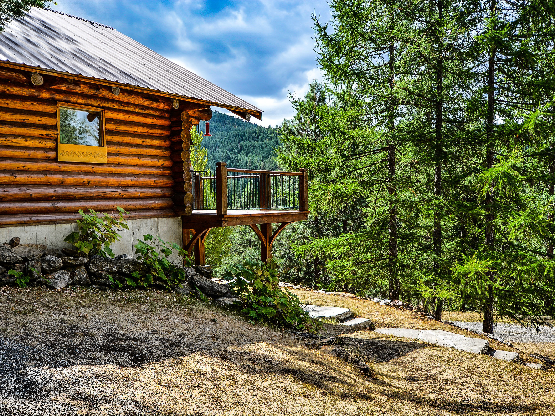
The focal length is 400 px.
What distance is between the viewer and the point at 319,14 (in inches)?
515

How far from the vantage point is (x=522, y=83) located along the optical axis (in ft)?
37.1

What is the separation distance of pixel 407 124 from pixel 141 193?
8.69 meters

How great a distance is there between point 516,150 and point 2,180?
11.8 m

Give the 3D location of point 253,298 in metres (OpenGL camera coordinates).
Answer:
(-0.50, -1.91, -8.33)

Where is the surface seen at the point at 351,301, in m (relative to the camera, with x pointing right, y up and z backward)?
(2.53, -3.19, -13.51)

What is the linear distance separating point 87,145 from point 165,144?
6.57ft

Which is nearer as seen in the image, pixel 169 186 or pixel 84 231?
pixel 84 231

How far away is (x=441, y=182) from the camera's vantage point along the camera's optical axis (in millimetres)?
13335

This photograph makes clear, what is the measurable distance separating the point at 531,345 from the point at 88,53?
50.6 ft

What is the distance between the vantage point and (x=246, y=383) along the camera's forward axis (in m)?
4.52

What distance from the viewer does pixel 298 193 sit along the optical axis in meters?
12.3

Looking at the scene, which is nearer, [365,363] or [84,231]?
[365,363]

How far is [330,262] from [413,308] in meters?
3.04

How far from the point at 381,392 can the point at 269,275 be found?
11.8ft

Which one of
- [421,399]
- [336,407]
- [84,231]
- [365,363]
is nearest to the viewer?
[336,407]

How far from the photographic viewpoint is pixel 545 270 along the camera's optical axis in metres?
9.75

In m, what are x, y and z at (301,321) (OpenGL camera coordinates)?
(0.48, -2.34, -8.19)

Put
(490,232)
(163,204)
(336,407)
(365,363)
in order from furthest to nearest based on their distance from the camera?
(490,232), (163,204), (365,363), (336,407)

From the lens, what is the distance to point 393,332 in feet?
32.2

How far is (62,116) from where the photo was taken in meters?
8.06

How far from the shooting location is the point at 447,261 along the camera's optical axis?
1215 centimetres

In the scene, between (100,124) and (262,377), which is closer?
(262,377)
